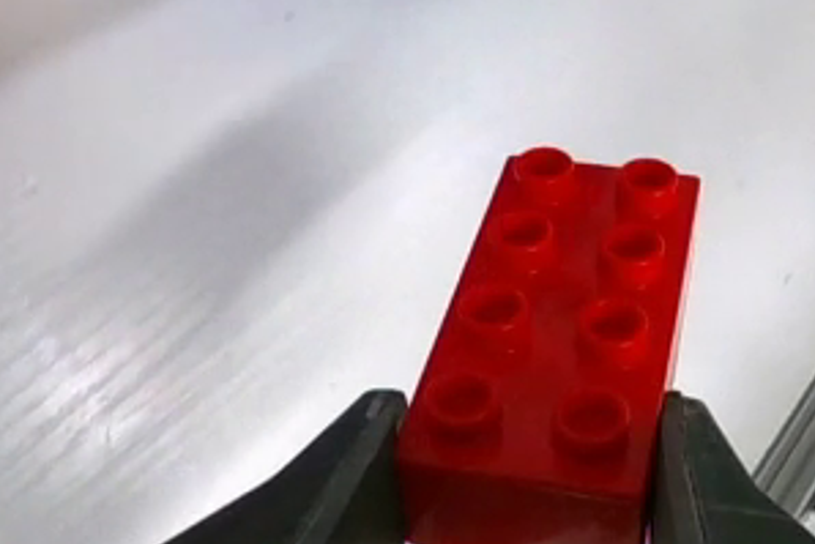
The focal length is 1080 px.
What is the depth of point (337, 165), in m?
0.27
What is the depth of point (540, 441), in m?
0.13
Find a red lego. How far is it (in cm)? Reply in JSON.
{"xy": [531, 419], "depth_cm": 13.2}
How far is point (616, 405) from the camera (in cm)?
13.1
